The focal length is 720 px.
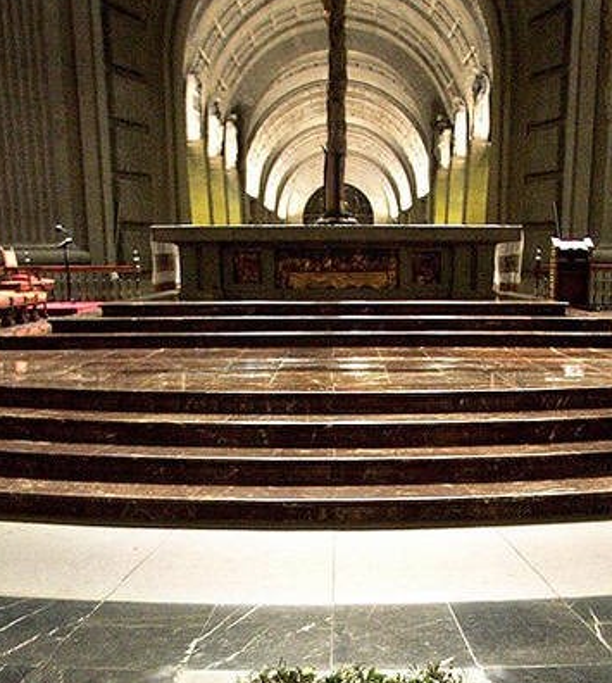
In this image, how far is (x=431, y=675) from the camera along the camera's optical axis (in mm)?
2322

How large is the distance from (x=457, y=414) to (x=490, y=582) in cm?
208

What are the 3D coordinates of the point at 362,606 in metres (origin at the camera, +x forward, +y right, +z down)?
(3.06, 0.25, 1.17)

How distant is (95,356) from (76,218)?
829 cm

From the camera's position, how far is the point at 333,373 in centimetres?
623

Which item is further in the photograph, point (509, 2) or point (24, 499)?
point (509, 2)

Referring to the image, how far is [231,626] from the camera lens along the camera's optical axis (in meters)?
2.88

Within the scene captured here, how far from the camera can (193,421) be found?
5.05m

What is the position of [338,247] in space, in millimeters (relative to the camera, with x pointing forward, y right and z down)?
(9401, 425, -1160)

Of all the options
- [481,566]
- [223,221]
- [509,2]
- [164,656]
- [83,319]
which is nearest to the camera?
[164,656]

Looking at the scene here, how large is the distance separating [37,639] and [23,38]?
14.1 m

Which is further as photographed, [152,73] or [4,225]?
[152,73]

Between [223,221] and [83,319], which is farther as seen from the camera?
[223,221]

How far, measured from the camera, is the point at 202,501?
4255 mm

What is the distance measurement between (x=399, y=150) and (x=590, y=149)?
25425 millimetres

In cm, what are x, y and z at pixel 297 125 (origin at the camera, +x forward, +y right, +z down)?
(3878, -40, -1092)

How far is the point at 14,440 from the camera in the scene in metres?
5.32

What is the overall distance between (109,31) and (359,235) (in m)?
9.39

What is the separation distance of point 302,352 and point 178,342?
1.50 meters

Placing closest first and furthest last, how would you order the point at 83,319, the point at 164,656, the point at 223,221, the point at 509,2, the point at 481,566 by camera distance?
the point at 164,656, the point at 481,566, the point at 83,319, the point at 509,2, the point at 223,221

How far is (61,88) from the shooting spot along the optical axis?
14786mm

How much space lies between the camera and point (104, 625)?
2.92 metres

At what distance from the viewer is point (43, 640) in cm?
280
